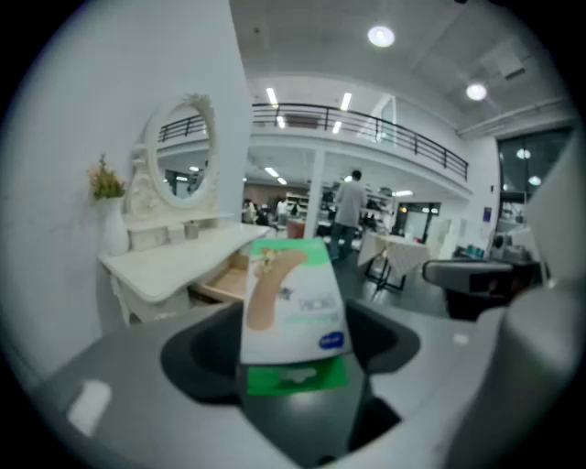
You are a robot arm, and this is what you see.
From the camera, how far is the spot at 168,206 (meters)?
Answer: It's roughly 0.556 meters from the lens.
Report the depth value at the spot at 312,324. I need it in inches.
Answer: The camera is 3.0 inches from the spot at 312,324.
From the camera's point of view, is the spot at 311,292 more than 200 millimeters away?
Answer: no
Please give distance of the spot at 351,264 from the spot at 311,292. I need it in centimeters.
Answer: ~279.8 centimeters
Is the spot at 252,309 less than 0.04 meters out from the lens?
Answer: no
